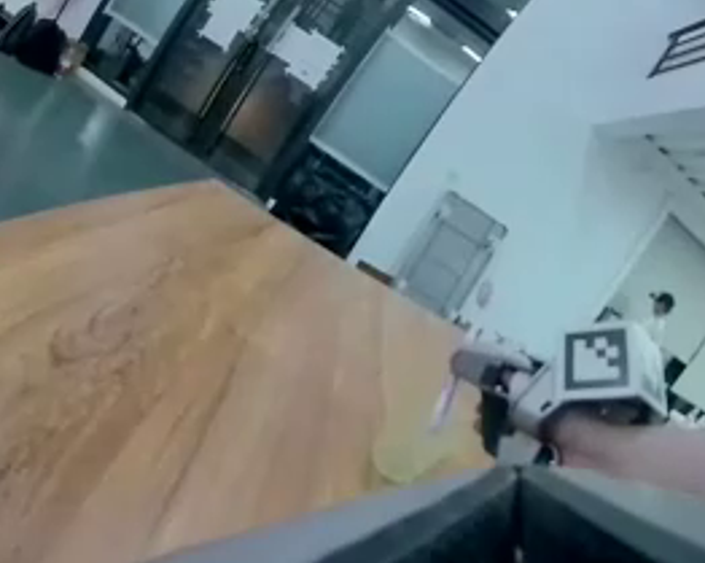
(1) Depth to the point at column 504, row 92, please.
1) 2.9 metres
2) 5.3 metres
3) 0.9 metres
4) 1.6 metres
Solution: 1
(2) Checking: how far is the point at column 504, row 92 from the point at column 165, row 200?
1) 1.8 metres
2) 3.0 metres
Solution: 2
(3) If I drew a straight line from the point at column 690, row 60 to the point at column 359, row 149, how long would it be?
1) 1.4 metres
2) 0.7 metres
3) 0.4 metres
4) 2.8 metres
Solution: 4
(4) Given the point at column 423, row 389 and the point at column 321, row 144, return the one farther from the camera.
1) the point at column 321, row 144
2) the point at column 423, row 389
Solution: 1
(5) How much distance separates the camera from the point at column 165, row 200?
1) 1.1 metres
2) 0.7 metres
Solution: 2
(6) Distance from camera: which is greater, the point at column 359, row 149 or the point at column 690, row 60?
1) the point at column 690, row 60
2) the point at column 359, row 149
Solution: 2
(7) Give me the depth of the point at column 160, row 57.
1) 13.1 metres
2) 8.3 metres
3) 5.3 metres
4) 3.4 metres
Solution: 4
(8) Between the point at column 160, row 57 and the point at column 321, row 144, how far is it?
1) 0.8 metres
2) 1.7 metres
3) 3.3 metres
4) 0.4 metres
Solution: 2
